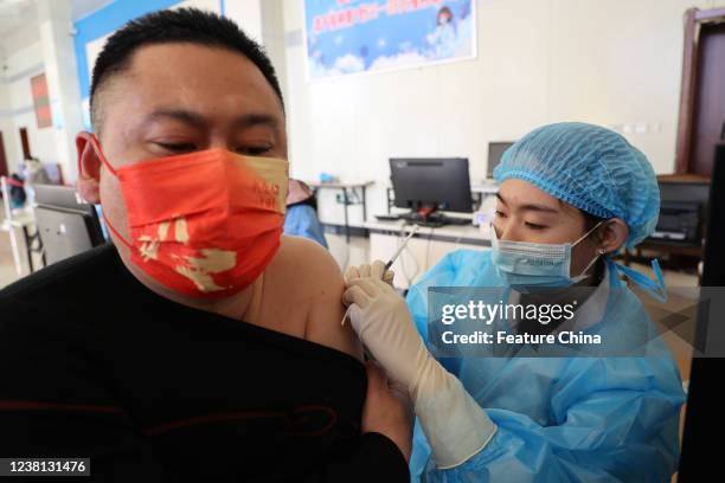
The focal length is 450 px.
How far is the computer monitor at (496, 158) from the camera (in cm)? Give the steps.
Endpoints: (510, 141), (487, 178)
Real size ≈ 46.1 cm
Size in the image = √((510 − 487)² + (178 − 141)²) = 44 px
Distance = focal length × real size / size in the image = 450 × 46.1 / 44 = 471.5 cm
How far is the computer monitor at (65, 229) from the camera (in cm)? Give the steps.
Endpoints: (50, 184), (50, 264)
Real size ≈ 27.9 cm
Size in the image = 264 − 184 = 80 px
Distance = focal length × real size / size in the image = 450 × 27.9 / 80 = 156.9 cm
